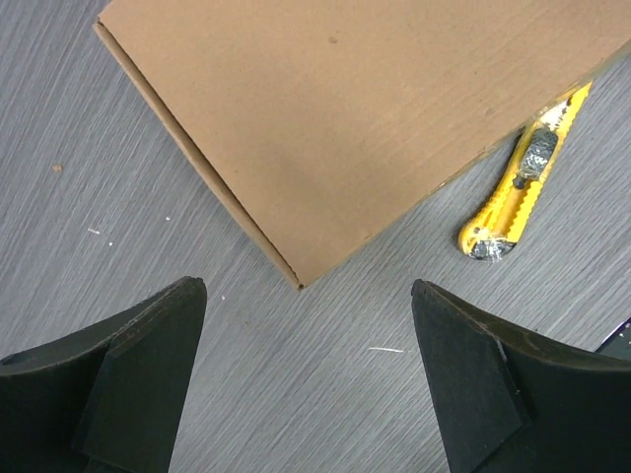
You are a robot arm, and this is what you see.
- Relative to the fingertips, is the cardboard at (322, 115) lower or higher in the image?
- higher
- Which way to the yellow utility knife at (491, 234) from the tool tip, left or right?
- right
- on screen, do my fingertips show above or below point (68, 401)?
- above
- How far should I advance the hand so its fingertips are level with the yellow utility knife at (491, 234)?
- around 7.1 centimetres
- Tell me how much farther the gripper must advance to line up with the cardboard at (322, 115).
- around 9.3 centimetres
